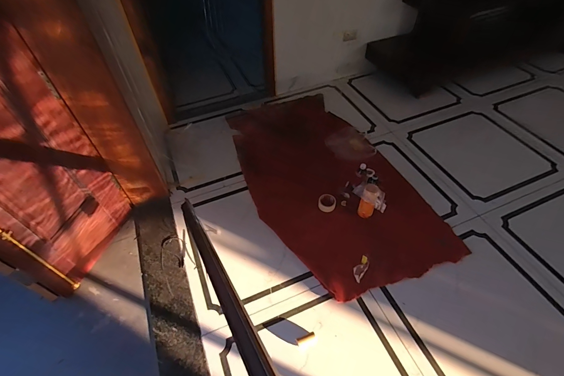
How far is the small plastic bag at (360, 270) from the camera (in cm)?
149.0
